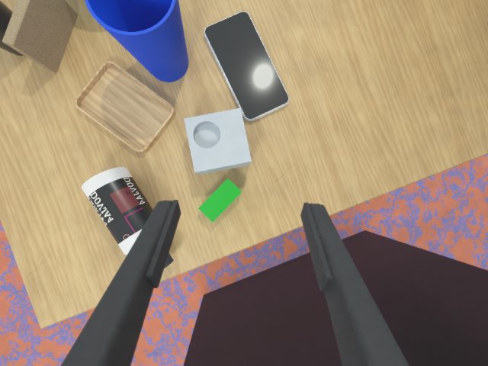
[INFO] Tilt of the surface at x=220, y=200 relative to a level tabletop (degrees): 0
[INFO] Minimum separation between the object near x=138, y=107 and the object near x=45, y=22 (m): 0.050
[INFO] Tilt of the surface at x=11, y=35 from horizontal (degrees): 1
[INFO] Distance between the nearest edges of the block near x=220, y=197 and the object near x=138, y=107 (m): 0.110
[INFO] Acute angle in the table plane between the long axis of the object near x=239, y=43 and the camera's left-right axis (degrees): 64
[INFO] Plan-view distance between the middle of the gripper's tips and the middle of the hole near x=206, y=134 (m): 0.083
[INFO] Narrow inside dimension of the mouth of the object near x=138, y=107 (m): 0.076
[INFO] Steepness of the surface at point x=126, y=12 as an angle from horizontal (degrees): 84
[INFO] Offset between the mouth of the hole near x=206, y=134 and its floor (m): 0.012
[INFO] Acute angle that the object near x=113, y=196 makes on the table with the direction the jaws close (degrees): 56
